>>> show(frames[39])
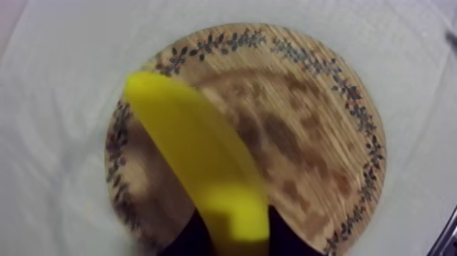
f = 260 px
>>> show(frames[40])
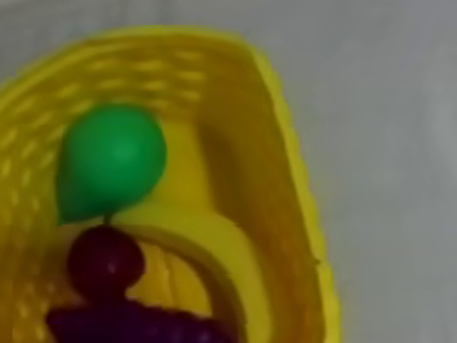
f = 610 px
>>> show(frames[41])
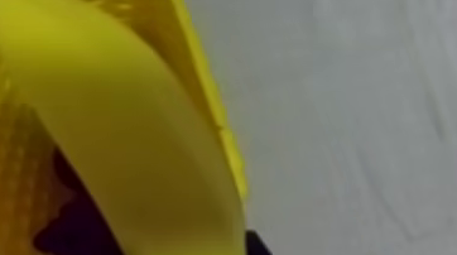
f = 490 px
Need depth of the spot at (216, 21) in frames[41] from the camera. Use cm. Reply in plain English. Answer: The spot at (216, 21) in frames[41] is at a depth of 43.0 centimeters.
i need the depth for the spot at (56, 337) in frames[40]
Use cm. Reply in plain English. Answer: The camera sees the spot at (56, 337) in frames[40] at a depth of 35.3 centimeters.
